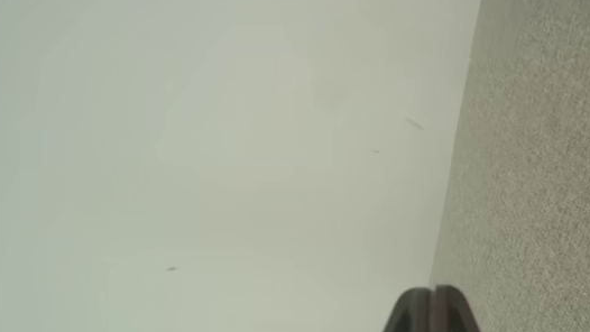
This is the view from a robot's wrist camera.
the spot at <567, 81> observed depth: 22.4 centimetres
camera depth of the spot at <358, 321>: 63.1 centimetres
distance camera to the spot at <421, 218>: 57.3 centimetres
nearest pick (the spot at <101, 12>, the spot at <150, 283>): the spot at <101, 12>
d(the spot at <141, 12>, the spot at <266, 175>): 16.7 centimetres
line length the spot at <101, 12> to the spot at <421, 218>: 33.2 centimetres
